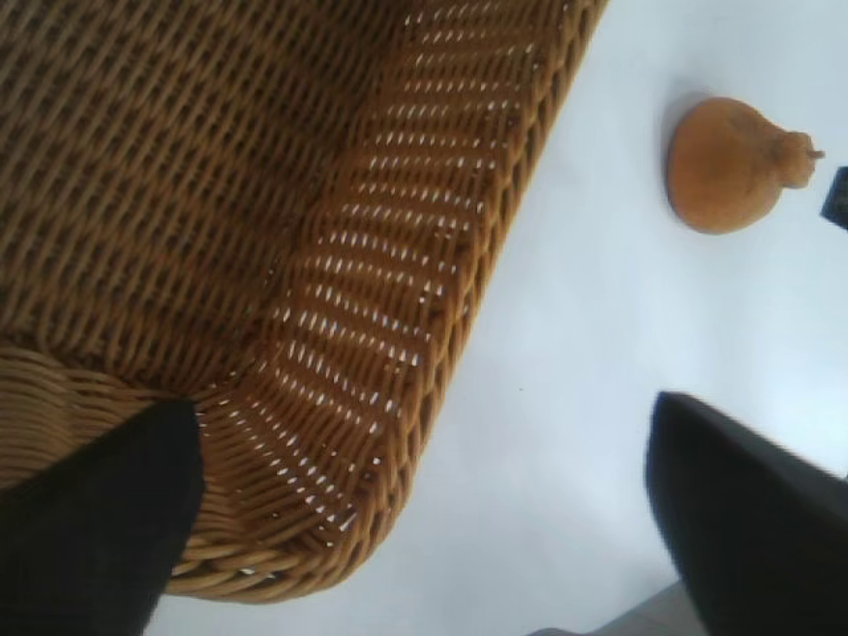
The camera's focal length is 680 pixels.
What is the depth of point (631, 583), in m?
0.458
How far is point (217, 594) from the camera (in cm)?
16.5
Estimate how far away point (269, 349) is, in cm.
25.2
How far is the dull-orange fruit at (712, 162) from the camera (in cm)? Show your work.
Actual size ≈ 6.9 cm
Opposite edges: (668, 140), (779, 196)
Size in the image = √((779 - 668)² + (196 - 140)²) = 124 px
Distance = focal length × actual size / size in the image = 680 × 6.9 / 124 = 37.8 cm
